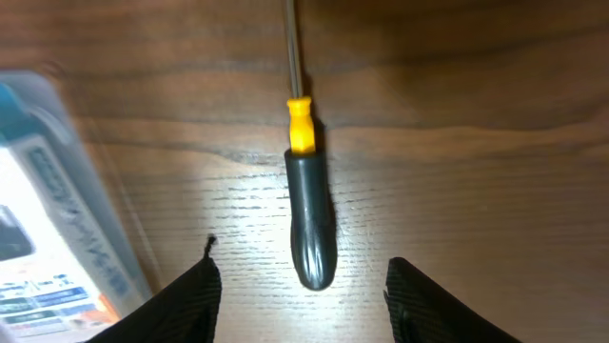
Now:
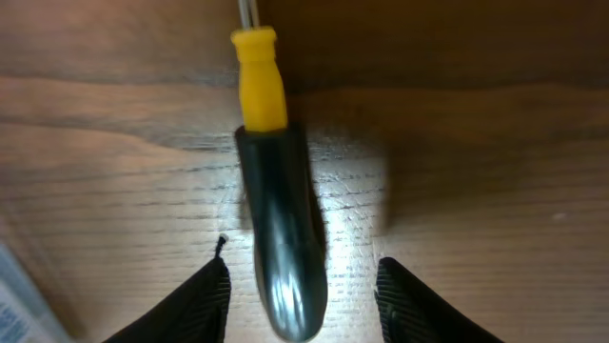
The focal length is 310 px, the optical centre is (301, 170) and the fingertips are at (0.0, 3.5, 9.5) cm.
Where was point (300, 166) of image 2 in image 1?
[321, 176]
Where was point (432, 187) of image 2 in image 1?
[404, 188]
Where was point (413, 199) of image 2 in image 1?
[392, 196]
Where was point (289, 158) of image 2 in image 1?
[316, 170]
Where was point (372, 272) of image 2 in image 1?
[367, 246]
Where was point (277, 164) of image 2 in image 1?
[309, 174]
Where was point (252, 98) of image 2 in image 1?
[296, 136]
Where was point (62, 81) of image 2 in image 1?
[175, 121]
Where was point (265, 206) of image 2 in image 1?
[300, 201]
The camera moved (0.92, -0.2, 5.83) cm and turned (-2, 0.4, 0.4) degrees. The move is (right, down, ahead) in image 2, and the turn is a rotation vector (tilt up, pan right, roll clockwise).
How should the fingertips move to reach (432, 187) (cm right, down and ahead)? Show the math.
In image 1: (404, 188)
Lens distortion: small
Corrected for the turn = (404, 188) rotated by (2, -0.4, -0.4) degrees = (402, 176)
Parallax in x = 402 - 432 = -30 px
Pixels from centre = 402 - 301 = 101 px
Depth = (focal length · move right - pixels from centre · move ahead) / parallax = (310 · 0.92 - 101 · 5.83) / (-30) = (285.2 - 588.83) / (-30) = -303.63 / (-30) = 10.1 cm
Right of the camera = (x - centre x) · depth / focal length = (432 - 301) · 10.1 / 310 = 4.3 cm
Down from the camera = (y - centre y) · depth / focal length = (187 - 170) · 10.1 / 310 = 0.6 cm
From the fingertips = (right, down, depth) - fingertips = (4.3, 0.6, 10.1) - (0.0, 3.5, 9.5) = (4.3, -2.9, 0.6) cm
Between the fingers? no
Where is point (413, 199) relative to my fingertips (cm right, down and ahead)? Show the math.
In image 1: (392, 196)
Lens distortion: small
Corrected for the turn = (392, 196) rotated by (2, -0.4, -0.4) degrees = (390, 184)
Parallax in x = 390 - 413 = -23 px
Pixels from centre = 390 - 301 = 89 px
Depth = (focal length · move right - pixels from centre · move ahead) / parallax = (310 · 0.92 - 89 · 5.83) / (-23) = (285.2 - 518.87) / (-23) = -233.67 / (-23) = 10.2 cm
Right of the camera = (x - centre x) · depth / focal length = (413 - 301) · 10.2 / 310 = 3.7 cm
Down from the camera = (y - centre y) · depth / focal length = (199 - 170) · 10.2 / 310 = 1.0 cm
From the fingertips = (right, down, depth) - fingertips = (3.7, 1.0, 10.2) - (0.0, 3.5, 9.5) = (3.7, -2.5, 0.7) cm
Between the fingers? no
